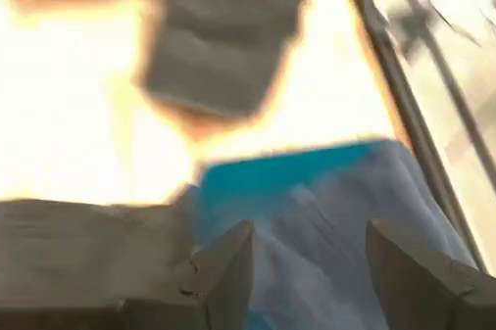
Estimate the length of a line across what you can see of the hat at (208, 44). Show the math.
Physical span ≈ 13.6 cm
Endpoints: (159, 32), (277, 62)
Span in the image = √((277 - 159)² + (62 - 32)²) = 122 px
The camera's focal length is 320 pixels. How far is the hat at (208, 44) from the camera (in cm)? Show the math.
Distance from the camera = focal length · physical span / span in the image = 320 · 13.6 / 122 = 35.7 cm
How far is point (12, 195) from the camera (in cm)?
27.8
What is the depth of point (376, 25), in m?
0.433
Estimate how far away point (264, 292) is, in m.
0.208
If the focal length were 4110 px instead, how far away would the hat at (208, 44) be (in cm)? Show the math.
Distance from the camera = focal length · physical span / span in the image = 4110 · 13.6 / 122 = 458.2 cm
